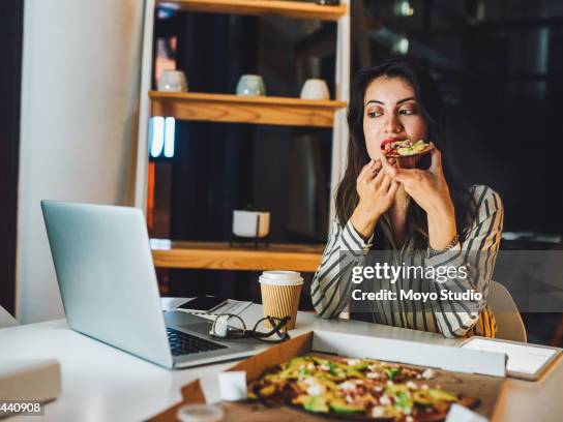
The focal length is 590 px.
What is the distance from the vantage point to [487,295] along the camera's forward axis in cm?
158

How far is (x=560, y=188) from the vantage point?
2.94 meters

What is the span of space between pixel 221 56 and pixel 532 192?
1.77 metres

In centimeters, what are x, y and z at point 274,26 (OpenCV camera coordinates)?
(-4, -100, 317)

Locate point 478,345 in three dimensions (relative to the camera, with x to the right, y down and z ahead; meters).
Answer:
(0.42, 0.29, 1.25)

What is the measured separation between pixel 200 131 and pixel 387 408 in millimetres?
2481

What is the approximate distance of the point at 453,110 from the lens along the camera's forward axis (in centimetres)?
309

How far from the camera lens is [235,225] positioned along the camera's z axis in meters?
2.46

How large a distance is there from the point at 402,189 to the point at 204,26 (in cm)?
181

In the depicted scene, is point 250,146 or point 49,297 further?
point 250,146

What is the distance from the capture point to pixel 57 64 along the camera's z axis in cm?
226

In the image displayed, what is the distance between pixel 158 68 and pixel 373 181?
184 centimetres

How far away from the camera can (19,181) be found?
2252mm

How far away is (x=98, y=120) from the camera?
2384 mm

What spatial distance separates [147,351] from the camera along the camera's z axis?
40.8 inches

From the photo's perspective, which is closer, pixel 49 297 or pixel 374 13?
pixel 49 297

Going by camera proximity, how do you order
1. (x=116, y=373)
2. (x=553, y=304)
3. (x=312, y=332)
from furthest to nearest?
1. (x=553, y=304)
2. (x=312, y=332)
3. (x=116, y=373)

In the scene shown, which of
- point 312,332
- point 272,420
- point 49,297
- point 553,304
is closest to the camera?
point 272,420

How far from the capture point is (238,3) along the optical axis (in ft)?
8.11

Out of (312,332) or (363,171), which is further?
(363,171)

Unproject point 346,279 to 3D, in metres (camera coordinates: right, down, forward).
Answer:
(0.18, 0.19, 1.61)

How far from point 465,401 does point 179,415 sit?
0.46 meters

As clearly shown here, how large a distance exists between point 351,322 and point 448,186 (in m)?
0.52
